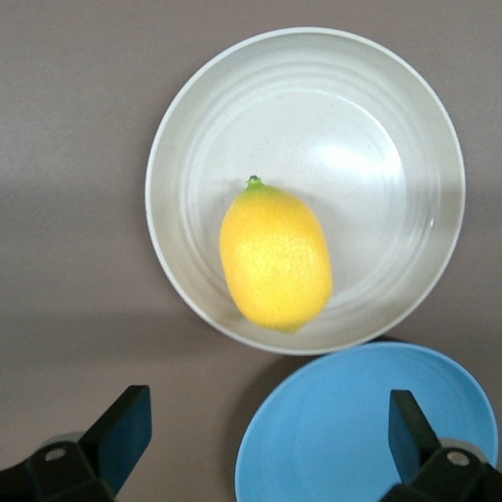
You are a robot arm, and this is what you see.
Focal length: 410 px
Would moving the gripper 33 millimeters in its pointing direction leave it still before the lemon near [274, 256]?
Yes
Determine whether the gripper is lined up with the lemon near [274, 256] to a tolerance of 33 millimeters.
No
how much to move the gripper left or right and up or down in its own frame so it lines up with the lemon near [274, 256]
1 millimeter to the left, then 57 millimeters up
